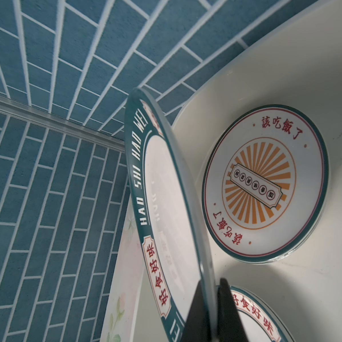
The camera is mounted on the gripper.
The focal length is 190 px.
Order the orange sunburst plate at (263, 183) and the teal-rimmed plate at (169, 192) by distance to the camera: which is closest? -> The teal-rimmed plate
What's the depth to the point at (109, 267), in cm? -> 69.7 cm
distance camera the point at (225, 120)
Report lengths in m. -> 0.282 m
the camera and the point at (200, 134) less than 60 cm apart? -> Yes
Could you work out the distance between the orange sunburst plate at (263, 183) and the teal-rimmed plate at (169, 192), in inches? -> 5.0 in
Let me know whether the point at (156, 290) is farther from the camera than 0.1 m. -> Yes
